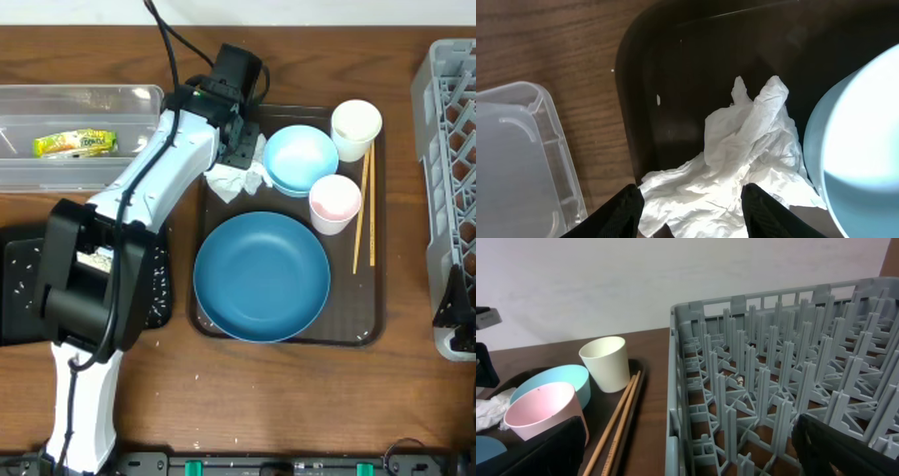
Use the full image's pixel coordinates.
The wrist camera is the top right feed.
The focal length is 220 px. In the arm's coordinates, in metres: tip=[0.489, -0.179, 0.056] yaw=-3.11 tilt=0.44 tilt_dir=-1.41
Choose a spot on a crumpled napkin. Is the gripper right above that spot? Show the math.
Crumpled napkin: at (741, 164)
Spot straight below the gripper: (691, 172)
Error right in the image ~ 0.029 m
Error up in the image ~ 0.007 m
Image right, in the arm's axes = (cos(yaw), sin(yaw)) = (cos(-3.11), sin(-3.11)) = (-1.000, -0.032)
Image up, in the arm's axes = (-sin(yaw), cos(yaw)) = (0.032, -1.000)
Move = error right * image right + error up * image up = 0.029 * (-1.000, -0.032) + 0.007 * (0.032, -1.000) = (-0.029, -0.008) m
New position = tip + move = (0.489, -0.179) + (-0.029, -0.008) = (0.460, -0.187) m
Distance to move = sqrt((-0.029)**2 + (-0.008)**2) = 0.030 m
Lined up (within 0.02 m)? 0.030 >= 0.02, so no
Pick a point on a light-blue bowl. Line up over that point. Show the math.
Light-blue bowl: at (858, 145)
Spot straight below the gripper: (691, 172)
Error right in the image ~ 0.111 m
Error up in the image ~ 0.017 m
Image right, in the arm's axes = (cos(yaw), sin(yaw)) = (cos(-3.11), sin(-3.11)) = (-1.000, -0.032)
Image up, in the arm's axes = (-sin(yaw), cos(yaw)) = (0.032, -1.000)
Move = error right * image right + error up * image up = 0.111 * (-1.000, -0.032) + 0.017 * (0.032, -1.000) = (-0.110, -0.021) m
New position = tip + move = (0.489, -0.179) + (-0.110, -0.021) = (0.379, -0.200) m
Distance to move = sqrt((-0.110)**2 + (-0.021)**2) = 0.112 m
Already lined up (within 0.02 m)? 0.112 >= 0.02, so no
